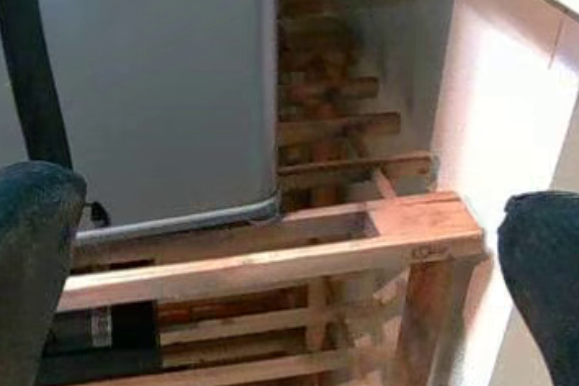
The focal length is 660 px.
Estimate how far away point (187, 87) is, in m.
0.264
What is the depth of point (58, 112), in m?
0.260
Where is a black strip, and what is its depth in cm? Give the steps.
Position in the image: (31, 67)
Opposite edges: (4, 52), (46, 44)
Apparent span = sqrt((46 - 4)^2 + (52 - 44)^2) = 43 px
Actual span ≈ 1.6 cm
Distance from the camera = focal length * actual span / apparent span = 660 * 1.6 / 43 = 24.6 cm
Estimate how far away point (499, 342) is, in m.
0.323
